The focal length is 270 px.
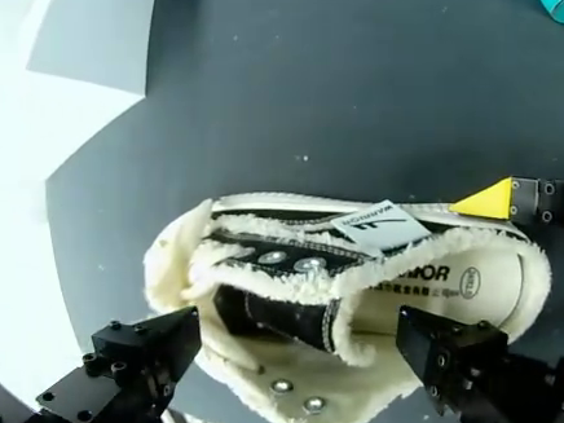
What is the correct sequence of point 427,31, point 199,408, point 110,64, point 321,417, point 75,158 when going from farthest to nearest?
point 75,158 → point 199,408 → point 110,64 → point 427,31 → point 321,417

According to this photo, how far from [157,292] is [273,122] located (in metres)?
0.14

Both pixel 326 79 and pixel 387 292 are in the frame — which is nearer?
pixel 387 292

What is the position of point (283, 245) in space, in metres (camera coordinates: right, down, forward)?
(0.001, 0.014, 0.115)

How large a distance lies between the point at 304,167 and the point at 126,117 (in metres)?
0.22

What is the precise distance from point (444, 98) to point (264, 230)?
0.449ft

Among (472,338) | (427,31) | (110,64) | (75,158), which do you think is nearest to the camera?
(472,338)

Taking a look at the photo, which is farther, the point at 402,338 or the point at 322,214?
the point at 322,214

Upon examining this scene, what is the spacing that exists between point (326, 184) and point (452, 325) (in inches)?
4.78

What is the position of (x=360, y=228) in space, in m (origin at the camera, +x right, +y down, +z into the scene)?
(0.035, 0.007, 0.118)

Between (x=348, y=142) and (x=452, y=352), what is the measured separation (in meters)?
0.14

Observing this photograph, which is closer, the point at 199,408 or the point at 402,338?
the point at 402,338

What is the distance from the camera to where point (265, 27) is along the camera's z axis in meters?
0.19

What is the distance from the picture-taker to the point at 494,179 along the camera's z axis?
131mm

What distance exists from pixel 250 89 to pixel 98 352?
193mm

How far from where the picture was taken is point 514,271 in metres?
0.10

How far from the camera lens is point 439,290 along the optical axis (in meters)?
0.13

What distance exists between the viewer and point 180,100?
0.736ft

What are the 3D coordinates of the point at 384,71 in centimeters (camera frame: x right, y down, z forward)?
(6.6, -9.3, 15.4)

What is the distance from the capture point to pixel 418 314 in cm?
8.7

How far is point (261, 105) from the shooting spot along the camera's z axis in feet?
0.63

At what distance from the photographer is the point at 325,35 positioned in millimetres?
168

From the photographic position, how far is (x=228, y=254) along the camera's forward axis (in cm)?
11.9
